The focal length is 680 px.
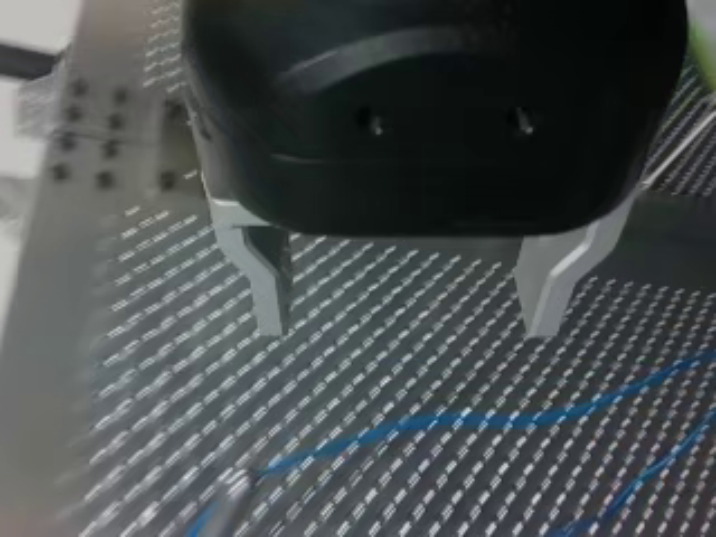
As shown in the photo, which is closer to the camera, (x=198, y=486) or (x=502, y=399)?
(x=198, y=486)

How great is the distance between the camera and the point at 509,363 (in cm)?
52.1

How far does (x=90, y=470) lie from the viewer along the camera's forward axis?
1.214 feet

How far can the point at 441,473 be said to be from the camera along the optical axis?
0.44 metres

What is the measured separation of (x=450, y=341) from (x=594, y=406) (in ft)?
0.40

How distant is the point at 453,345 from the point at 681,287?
0.28 metres

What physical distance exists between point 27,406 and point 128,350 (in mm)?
65

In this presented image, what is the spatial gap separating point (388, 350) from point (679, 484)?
0.795 ft

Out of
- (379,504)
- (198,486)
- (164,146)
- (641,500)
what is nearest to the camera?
(198,486)

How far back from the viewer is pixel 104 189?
49.0cm

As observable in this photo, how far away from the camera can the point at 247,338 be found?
45.6cm

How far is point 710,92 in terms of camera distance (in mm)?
932

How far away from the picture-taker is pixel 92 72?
0.55 meters

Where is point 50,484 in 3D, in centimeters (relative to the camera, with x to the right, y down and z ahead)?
(-16.3, 11.5, 35.9)

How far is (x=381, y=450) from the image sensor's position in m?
0.44

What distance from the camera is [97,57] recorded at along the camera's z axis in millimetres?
567

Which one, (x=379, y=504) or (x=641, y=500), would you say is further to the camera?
(x=641, y=500)

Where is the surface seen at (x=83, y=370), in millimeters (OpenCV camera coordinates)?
(-163, 61, 404)

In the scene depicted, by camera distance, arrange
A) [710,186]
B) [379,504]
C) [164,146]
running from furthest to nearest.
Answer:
[710,186]
[164,146]
[379,504]

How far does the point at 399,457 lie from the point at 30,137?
1.259 feet

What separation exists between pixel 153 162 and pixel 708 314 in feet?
1.70

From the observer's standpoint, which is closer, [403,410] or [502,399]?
[403,410]

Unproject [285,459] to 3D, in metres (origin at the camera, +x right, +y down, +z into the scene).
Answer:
(-0.045, 0.117, 0.413)
